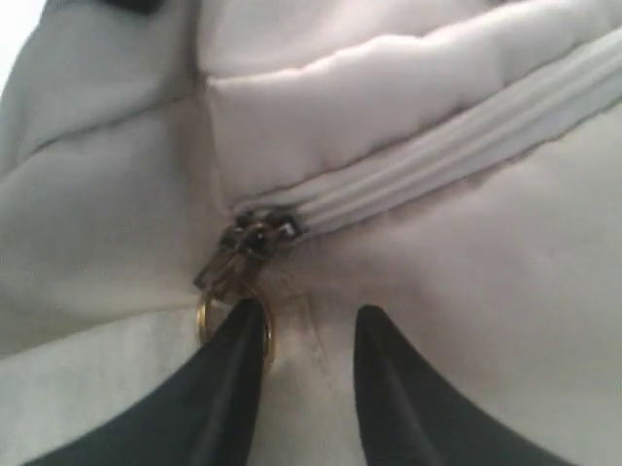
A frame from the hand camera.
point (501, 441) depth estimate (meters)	0.066
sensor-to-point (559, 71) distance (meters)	0.127
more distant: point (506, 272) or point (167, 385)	point (506, 272)
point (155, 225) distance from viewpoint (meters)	0.129
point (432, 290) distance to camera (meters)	0.126
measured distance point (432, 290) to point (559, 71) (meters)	0.067
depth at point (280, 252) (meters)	0.129
